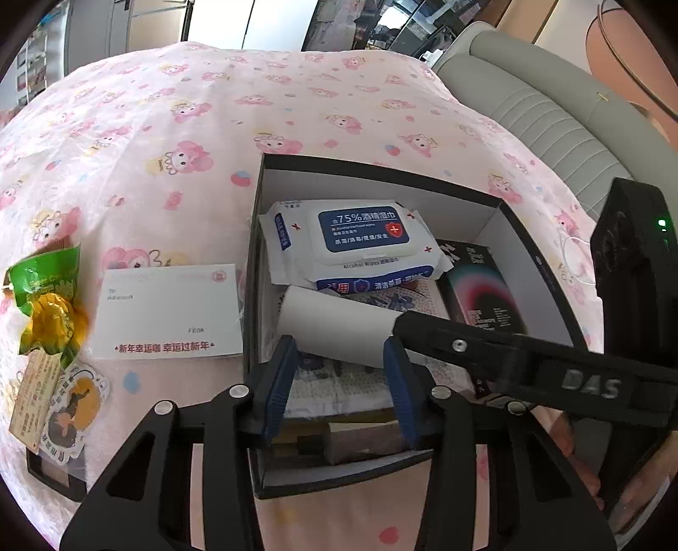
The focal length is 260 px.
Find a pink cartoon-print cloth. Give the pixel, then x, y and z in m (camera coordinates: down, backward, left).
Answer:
(178, 140), at (-0.205, -0.301, 0.241)

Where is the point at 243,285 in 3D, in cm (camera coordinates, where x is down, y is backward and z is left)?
(0.9, -21.9, 8.3)

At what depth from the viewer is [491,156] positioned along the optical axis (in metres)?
0.471

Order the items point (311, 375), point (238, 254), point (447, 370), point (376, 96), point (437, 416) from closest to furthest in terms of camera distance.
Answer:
point (437, 416) → point (311, 375) → point (447, 370) → point (238, 254) → point (376, 96)

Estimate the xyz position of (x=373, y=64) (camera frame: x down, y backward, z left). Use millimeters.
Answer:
(-770, -710, -130)

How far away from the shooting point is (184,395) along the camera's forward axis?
0.152m

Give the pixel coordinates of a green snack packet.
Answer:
(47, 297)

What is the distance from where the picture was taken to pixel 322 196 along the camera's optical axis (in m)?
0.243

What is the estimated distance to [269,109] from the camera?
43.4cm

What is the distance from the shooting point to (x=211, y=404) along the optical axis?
6.7 centimetres

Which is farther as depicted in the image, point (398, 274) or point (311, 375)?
point (398, 274)

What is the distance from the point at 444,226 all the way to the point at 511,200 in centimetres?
22.7

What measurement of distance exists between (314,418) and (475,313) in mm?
184

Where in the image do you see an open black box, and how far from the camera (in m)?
(504, 208), 0.278 m

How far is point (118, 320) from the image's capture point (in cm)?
15.7

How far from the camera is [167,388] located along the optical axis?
0.490 feet

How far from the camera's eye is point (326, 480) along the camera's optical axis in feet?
0.262

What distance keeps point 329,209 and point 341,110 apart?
16.98 inches

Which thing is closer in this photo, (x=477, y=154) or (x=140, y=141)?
(x=140, y=141)

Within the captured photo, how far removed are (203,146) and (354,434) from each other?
395mm
